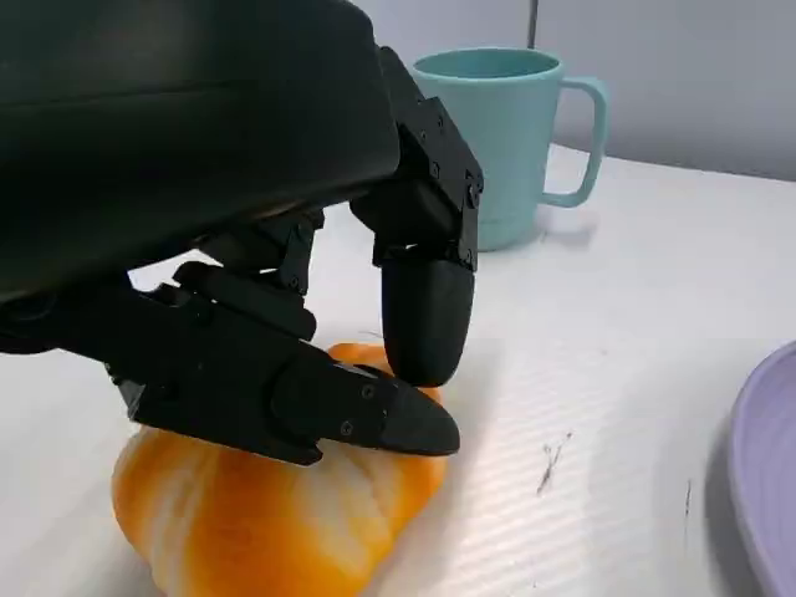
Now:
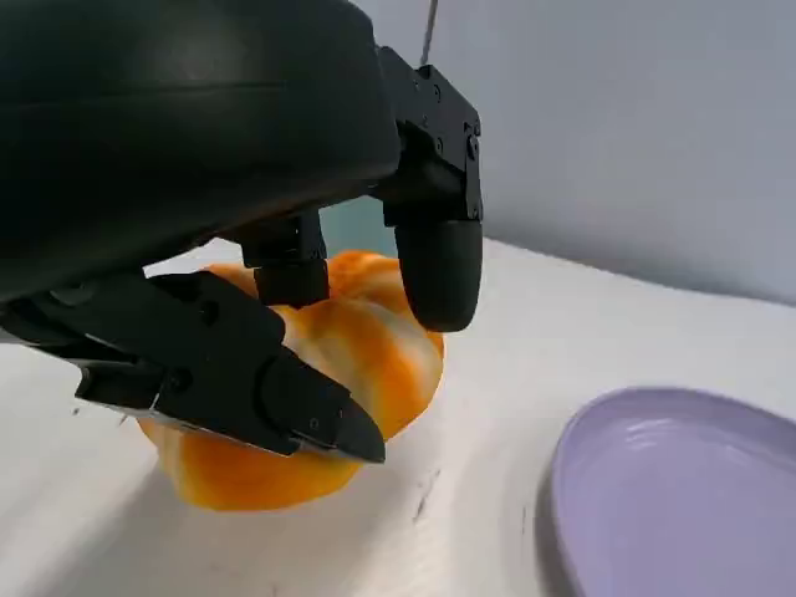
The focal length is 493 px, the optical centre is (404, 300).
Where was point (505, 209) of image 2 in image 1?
[651, 124]
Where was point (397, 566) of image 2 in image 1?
[516, 547]
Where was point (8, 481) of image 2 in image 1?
[125, 435]
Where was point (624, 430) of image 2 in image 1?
out of view
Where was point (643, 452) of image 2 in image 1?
out of view
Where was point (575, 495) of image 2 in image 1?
[763, 470]
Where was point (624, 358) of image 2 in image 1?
out of view
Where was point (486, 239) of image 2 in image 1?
[628, 163]
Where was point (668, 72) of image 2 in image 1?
out of view
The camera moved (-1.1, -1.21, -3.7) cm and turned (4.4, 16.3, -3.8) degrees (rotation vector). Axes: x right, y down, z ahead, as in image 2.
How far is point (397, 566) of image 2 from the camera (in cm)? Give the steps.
Same point in image 1: (516, 547)
Lens distortion: small
Without the rotation = (516, 547) rotated by (-4.4, -16.3, 3.8) degrees = (357, 594)
Shift in x = 357 - 397 = -40 px
Pixels from centre = 357 - 404 = -47 px
Depth = (focal length * move right - pixels from centre * move ahead) / shift = (493 * (-1.1) - (-47) * (-3.7)) / (-40) = (-542.3 - 173.9) / (-40) = -716.2 / (-40) = 17.9 cm
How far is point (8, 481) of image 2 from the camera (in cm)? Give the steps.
Same point in image 1: (125, 435)
Lens distortion: small
Without the rotation = (125, 435) rotated by (-4.4, -16.3, 3.8) degrees = (-129, 488)
Shift in x = -129 - 8 = -137 px
Pixels from centre = -129 - 404 = -533 px
Depth = (focal length * move right - pixels from centre * move ahead) / shift = (493 * (-1.1) - (-533) * (-3.7)) / (-137) = (-542.3 - 1972.1) / (-137) = -2514.4 / (-137) = 18.4 cm
